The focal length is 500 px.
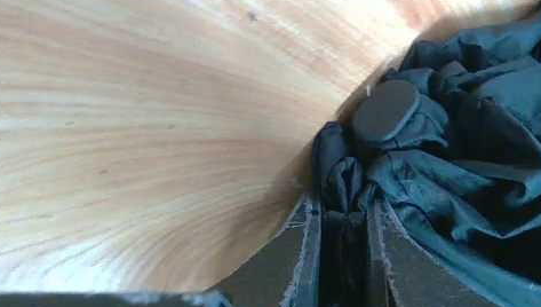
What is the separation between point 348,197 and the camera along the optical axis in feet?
0.44

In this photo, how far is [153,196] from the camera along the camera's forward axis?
112mm

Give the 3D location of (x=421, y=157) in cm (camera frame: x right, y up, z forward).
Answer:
(4.3, -0.1, 13.7)

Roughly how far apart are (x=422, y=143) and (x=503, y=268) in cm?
5.0

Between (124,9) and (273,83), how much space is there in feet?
0.14

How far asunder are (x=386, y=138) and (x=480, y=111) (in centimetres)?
3.5

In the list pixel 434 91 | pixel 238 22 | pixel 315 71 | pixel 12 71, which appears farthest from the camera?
pixel 434 91

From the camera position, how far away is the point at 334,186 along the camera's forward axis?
0.14 m

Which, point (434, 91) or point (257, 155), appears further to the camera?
point (434, 91)

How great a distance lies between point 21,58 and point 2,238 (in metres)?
0.03

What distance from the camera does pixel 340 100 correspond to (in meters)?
0.14

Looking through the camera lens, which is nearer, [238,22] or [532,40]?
[238,22]

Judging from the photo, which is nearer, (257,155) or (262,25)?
(262,25)

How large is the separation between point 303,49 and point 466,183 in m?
0.06

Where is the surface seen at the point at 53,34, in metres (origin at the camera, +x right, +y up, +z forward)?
(-0.033, 0.018, 0.081)

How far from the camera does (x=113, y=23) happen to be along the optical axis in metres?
0.09

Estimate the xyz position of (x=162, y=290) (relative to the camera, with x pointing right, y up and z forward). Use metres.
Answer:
(-0.026, -0.034, 0.129)

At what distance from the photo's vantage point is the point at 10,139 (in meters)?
0.09

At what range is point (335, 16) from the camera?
12.2 centimetres

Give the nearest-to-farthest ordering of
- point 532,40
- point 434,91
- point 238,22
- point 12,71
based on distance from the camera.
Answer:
point 12,71, point 238,22, point 434,91, point 532,40

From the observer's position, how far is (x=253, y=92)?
116 mm

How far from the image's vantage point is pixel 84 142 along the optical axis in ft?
0.31

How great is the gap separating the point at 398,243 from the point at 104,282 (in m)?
0.06
